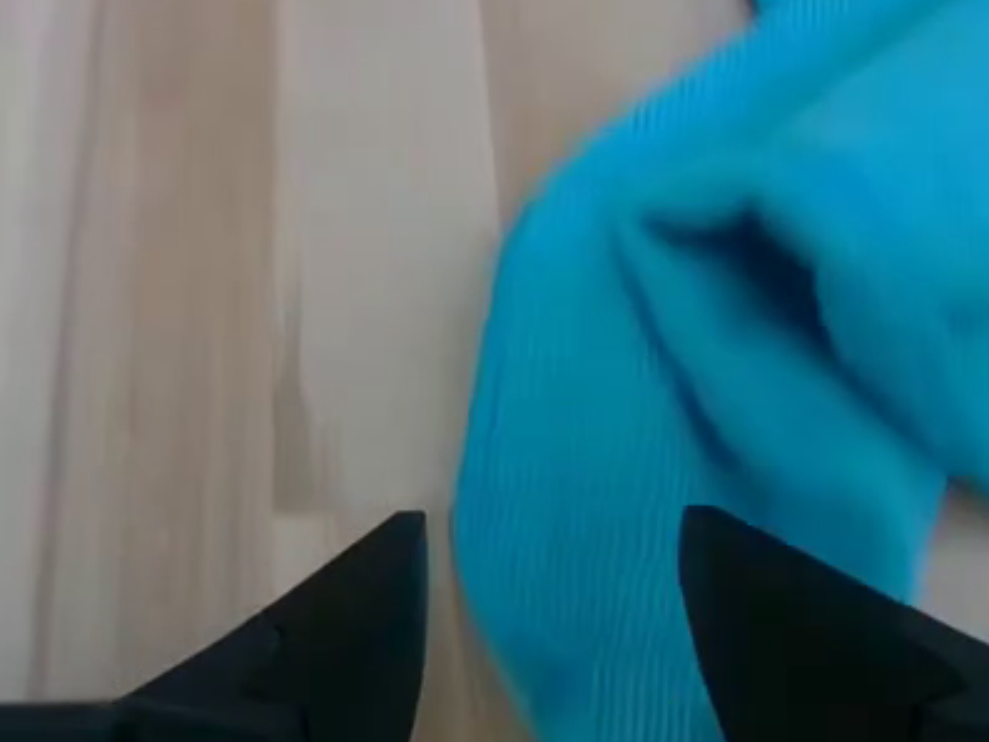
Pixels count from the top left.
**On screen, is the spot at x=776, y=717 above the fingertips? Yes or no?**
No

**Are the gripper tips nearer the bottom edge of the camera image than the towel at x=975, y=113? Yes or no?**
Yes

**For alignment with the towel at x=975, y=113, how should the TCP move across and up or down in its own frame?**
0.081 meters right and 0.056 meters up

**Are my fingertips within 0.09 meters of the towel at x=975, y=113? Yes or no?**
No

